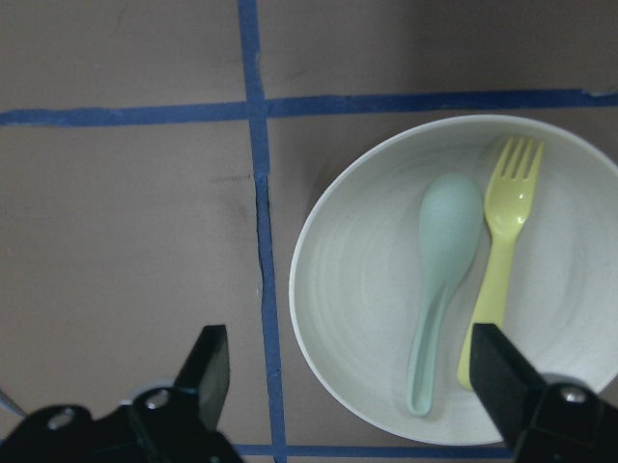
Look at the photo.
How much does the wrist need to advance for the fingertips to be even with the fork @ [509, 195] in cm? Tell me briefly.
Still 9.7 cm.

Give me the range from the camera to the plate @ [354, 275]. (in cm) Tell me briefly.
About 27.9 cm.

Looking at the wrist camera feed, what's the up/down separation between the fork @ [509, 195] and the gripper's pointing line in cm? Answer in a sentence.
You need 3.9 cm up.

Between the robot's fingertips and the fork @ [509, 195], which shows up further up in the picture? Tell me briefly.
The fork @ [509, 195] is further up in the picture.

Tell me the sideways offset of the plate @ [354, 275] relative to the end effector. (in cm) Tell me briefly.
Estimate: 0.9 cm right.

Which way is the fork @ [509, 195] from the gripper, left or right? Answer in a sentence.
I'm going with right.

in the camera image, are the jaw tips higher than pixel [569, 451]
Yes.

